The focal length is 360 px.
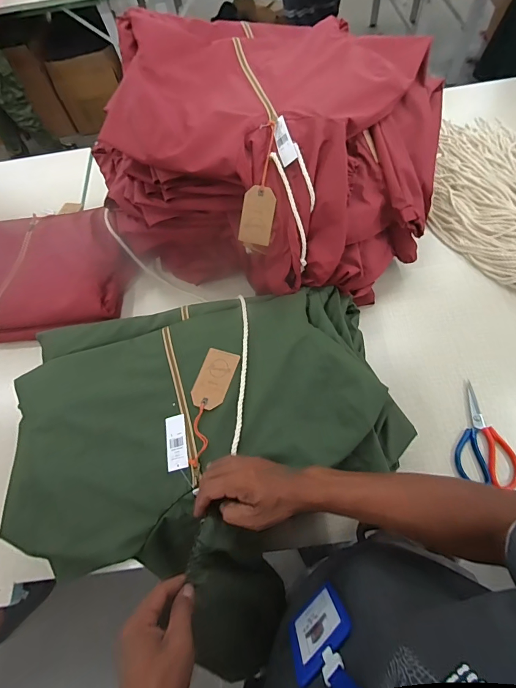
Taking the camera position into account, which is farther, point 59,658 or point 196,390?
point 59,658

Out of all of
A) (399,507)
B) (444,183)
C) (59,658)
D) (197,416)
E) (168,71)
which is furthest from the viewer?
(59,658)

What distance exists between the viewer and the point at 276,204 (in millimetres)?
622

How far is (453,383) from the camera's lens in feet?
2.307

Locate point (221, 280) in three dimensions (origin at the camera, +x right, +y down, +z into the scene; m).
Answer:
(-0.086, -0.153, 0.842)

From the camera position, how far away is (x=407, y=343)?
75.2 cm

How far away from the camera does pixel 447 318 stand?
2.505 feet

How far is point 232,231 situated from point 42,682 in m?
1.743

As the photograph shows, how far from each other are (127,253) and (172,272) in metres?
0.115

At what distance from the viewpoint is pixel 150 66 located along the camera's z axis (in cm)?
63.1

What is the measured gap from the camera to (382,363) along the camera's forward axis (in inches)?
29.47

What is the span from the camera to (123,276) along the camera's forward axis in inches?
33.17

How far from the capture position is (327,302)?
2.197ft

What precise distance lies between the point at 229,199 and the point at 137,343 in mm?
326

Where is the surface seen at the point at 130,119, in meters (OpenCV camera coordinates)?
(-0.225, -0.396, 0.609)

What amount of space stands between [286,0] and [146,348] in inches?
76.68

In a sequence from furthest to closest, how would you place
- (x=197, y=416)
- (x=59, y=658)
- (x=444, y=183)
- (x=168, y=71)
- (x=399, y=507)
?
1. (x=59, y=658)
2. (x=444, y=183)
3. (x=168, y=71)
4. (x=197, y=416)
5. (x=399, y=507)

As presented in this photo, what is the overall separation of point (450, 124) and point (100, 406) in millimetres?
1175

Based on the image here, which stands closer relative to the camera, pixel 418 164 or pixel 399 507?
pixel 399 507

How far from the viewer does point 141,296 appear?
855mm

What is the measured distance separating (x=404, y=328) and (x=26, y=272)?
31.91 inches

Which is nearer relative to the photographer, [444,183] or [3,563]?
[3,563]

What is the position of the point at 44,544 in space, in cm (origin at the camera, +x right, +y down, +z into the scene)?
(-30.5, 28.5, 53.6)
